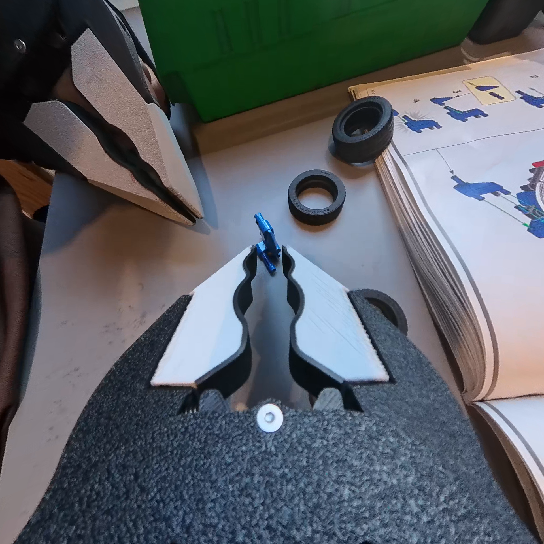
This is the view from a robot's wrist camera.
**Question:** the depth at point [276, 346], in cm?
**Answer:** approx. 15.1 centimetres

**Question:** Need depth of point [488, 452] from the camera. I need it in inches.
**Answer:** approx. 4.8 inches

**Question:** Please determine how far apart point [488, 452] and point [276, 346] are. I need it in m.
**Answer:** approx. 0.126 metres

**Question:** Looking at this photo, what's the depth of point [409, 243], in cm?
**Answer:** approx. 15.7 centimetres

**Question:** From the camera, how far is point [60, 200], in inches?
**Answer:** approx. 8.4 inches

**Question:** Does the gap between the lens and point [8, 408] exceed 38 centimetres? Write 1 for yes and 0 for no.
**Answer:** 0

